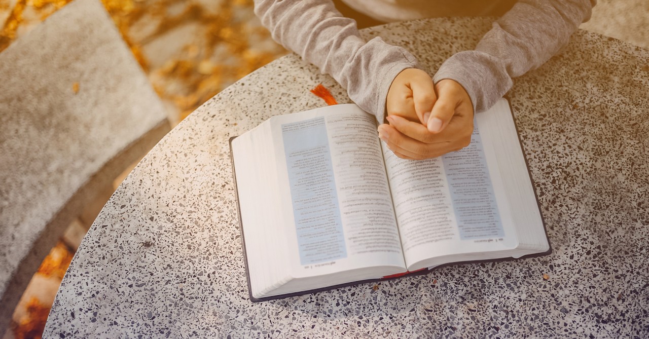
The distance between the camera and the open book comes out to 487 mm.
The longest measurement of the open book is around 302 mm.
